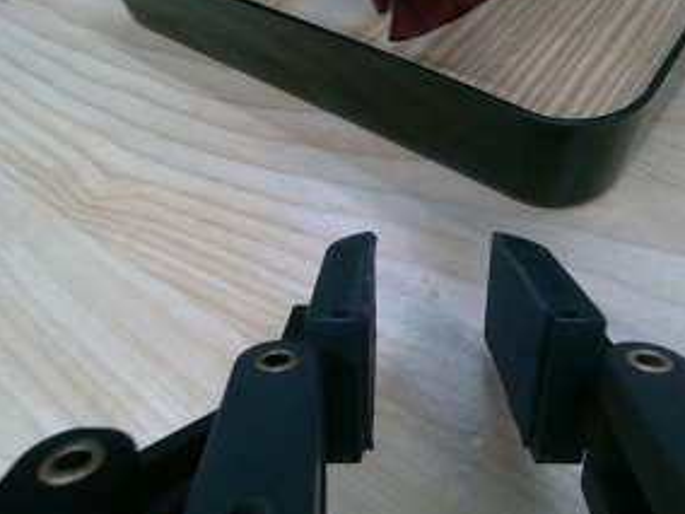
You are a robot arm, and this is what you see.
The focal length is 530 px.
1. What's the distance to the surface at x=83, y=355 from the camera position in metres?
0.135
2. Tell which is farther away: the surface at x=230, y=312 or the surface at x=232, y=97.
surface at x=232, y=97
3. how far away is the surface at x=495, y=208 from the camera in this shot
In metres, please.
0.132
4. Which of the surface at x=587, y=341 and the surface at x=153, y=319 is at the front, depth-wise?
surface at x=587, y=341
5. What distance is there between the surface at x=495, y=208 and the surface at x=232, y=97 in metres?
0.095
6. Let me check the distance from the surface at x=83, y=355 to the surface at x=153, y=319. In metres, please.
0.018
